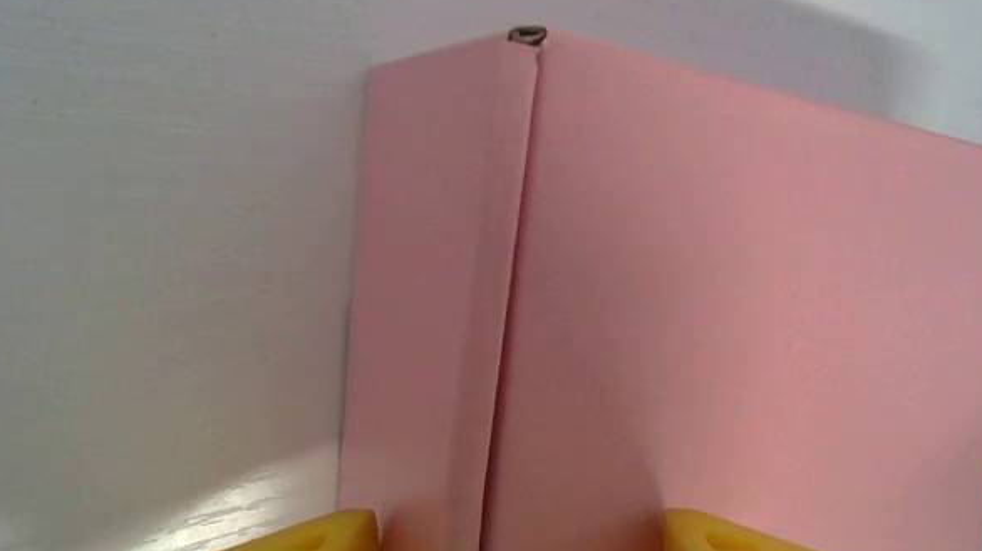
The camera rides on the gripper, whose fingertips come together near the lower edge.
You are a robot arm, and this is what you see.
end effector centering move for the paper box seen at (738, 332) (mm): right 31, up 24
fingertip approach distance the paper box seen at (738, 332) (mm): 18
